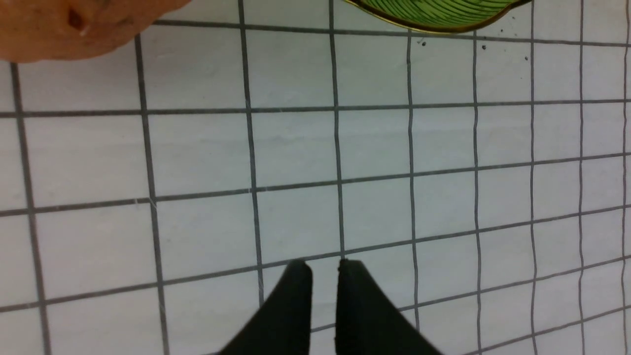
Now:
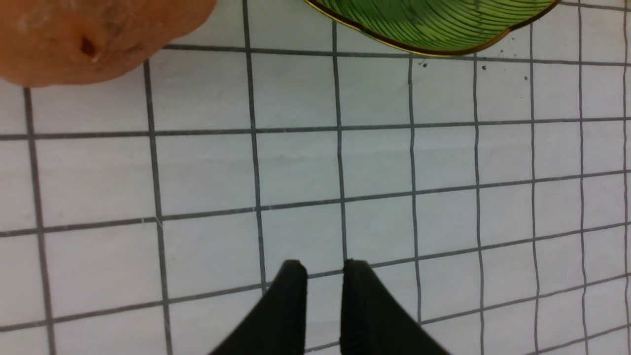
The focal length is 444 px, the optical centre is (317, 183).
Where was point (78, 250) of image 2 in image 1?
[70, 231]
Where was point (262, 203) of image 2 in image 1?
[258, 184]
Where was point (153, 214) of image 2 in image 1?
[146, 194]
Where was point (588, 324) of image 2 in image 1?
[585, 307]
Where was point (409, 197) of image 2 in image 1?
[407, 179]
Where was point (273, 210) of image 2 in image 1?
[269, 191]
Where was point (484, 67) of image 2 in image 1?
[484, 46]
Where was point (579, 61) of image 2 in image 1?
[581, 41]
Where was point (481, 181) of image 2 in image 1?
[479, 163]
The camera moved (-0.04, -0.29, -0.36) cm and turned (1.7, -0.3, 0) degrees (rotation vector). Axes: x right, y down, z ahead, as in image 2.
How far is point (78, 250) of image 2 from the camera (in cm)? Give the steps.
Same point in image 1: (70, 231)
Lens distortion: small
Without the rotation = (70, 231) rotated by (-1.7, 0.3, 0) degrees = (72, 244)
Parallax in x = 72 - 78 = -6 px, too small to triangulate
Estimated depth ≈ 19.8 cm
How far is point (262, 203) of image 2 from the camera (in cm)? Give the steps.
Same point in image 1: (258, 184)
Lens distortion: small
Without the rotation = (258, 184) rotated by (-1.7, 0.3, 0) degrees = (260, 197)
Parallax in y = 197 - 203 = -6 px, too small to triangulate
Estimated depth ≈ 23.1 cm
